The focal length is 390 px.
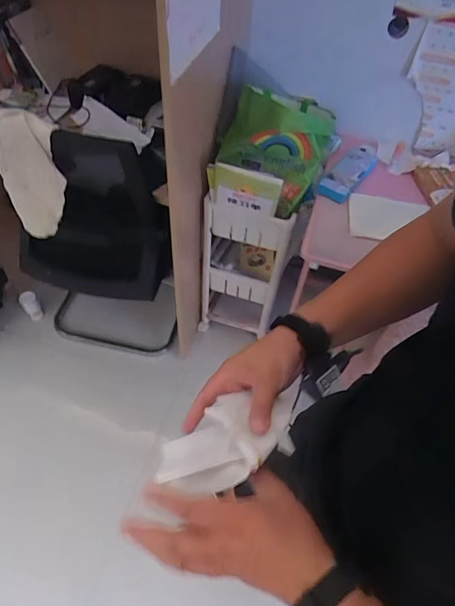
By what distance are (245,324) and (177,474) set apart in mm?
1254

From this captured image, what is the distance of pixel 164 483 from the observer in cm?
41.4

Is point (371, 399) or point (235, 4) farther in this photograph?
point (235, 4)

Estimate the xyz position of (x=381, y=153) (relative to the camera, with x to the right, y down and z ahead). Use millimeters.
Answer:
(501, -486, 1283)

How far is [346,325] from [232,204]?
76.8 centimetres

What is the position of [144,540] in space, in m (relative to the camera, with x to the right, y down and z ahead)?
(-0.078, 0.221, 0.367)

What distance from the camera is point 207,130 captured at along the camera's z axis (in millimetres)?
1138

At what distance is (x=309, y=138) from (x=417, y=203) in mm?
369

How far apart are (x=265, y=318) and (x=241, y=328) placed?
0.640ft

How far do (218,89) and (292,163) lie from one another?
284 mm

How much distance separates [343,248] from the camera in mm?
1038

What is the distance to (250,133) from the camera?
1.103 m

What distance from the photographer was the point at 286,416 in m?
0.433

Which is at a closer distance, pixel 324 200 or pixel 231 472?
pixel 231 472

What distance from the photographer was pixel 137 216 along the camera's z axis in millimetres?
1164

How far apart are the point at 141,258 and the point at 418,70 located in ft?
3.244

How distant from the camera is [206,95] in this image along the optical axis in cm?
103.1

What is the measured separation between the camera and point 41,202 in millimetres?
1005

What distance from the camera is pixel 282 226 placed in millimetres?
1198

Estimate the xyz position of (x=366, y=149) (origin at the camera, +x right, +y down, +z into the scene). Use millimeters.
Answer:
(450, -496, 1274)

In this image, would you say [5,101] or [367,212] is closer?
[367,212]

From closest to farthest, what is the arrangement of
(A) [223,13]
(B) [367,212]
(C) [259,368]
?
(C) [259,368], (A) [223,13], (B) [367,212]

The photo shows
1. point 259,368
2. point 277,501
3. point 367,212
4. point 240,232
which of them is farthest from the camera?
point 240,232
